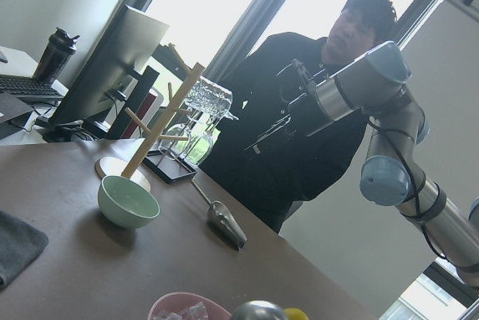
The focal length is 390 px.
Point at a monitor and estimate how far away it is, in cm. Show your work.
Pixel: (133, 35)
Opposite edges: (78, 120), (146, 15)
Size in pixels = sqrt((146 - 78)^2 + (120 - 15)^2) = 125 px
Actual size ≈ 31.9 cm
Depth = focal length * actual size / size in pixels = 390 * 31.9 / 125 = 99.5 cm
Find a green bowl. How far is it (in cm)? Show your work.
Pixel: (138, 204)
Opposite edges: (98, 188), (153, 218)
Size in pixels = sqrt((153 - 98)^2 + (218 - 188)^2) = 63 px
Actual size ≈ 12.9 cm
Depth = focal length * actual size / size in pixels = 390 * 12.9 / 63 = 79.9 cm
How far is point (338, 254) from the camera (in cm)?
237.4
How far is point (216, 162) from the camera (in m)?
1.48
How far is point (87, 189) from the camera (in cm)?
82.3
